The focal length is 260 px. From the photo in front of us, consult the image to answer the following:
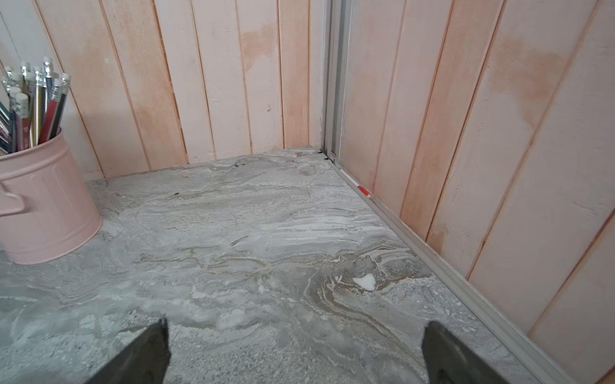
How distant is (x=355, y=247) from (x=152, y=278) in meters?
0.224

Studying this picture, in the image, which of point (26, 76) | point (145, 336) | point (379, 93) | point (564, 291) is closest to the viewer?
point (145, 336)

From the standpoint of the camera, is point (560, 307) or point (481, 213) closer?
point (560, 307)

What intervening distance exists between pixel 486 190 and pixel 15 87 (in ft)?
1.482

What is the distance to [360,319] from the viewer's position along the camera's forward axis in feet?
0.783

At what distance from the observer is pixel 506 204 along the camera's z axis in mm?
243

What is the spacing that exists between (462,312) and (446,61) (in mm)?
232

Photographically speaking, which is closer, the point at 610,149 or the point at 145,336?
the point at 145,336

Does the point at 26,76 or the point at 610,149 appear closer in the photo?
the point at 610,149

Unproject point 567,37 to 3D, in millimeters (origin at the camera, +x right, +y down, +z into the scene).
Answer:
(177, -98, 187)

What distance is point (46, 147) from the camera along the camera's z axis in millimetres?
240

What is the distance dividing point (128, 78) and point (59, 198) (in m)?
0.202

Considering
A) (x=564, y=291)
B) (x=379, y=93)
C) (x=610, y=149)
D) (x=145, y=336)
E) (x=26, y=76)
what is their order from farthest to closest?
(x=379, y=93) → (x=26, y=76) → (x=564, y=291) → (x=610, y=149) → (x=145, y=336)

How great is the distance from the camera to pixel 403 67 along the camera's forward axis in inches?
13.02

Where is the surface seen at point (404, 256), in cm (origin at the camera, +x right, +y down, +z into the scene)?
(11.1, 6.9, 31.1)

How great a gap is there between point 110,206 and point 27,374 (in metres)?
0.216

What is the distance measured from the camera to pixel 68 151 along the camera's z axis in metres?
0.273

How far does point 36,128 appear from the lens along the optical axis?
234 mm

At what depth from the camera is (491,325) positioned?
249 millimetres

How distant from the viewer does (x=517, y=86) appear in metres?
0.219

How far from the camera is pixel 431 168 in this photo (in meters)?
0.314

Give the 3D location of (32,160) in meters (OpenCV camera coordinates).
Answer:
(-0.254, -0.027, 0.232)

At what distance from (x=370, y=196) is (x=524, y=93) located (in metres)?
0.227
